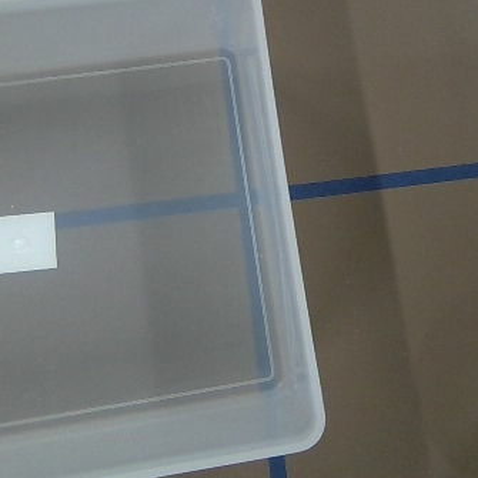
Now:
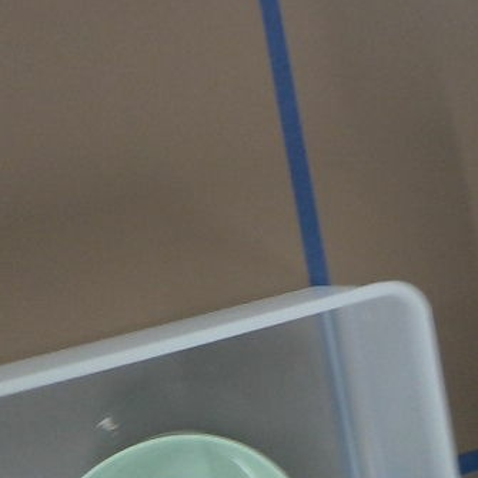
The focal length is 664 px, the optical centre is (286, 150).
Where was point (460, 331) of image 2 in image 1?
[339, 95]
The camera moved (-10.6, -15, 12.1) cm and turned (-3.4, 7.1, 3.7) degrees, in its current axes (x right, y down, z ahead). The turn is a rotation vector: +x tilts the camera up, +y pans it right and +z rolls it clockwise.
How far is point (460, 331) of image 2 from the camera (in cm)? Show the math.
Same point in image 1: (339, 95)
Lens distortion: small
With the camera's turn undone = (339, 95) rotated by (3.4, -7.1, -3.7) degrees = (252, 55)
Parallax in y = 55 - 331 = -276 px
Pixels from centre = 55 - 150 = -95 px
Depth = (focal length * move down - pixels from centre * move ahead) / parallax = (664 * (-15) - (-95) * 12.1) / (-276) = (-9960 - (-1149.5)) / (-276) = -8810.5 / (-276) = 31.9 cm
